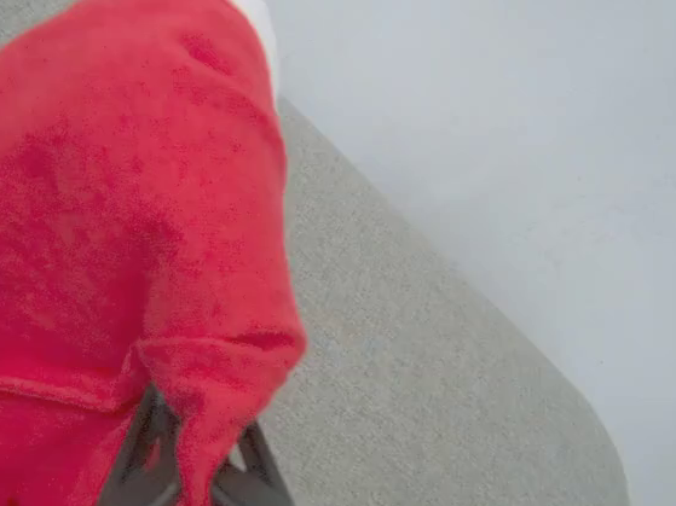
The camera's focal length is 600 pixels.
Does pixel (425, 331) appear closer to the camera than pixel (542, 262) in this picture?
yes
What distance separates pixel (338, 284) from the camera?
12.4 in
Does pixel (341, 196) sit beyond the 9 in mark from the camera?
yes
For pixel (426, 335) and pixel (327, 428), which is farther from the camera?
pixel (426, 335)
